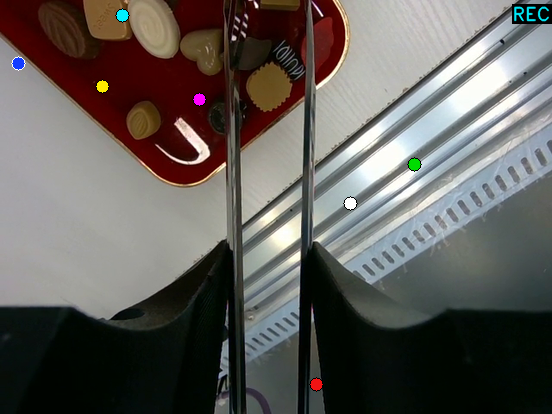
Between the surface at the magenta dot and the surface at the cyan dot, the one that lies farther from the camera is the surface at the magenta dot.
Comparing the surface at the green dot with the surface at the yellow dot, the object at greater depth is the surface at the green dot.
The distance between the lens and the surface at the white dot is 284 mm.
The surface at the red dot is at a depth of 400 mm.
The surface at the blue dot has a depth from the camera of 226 mm.
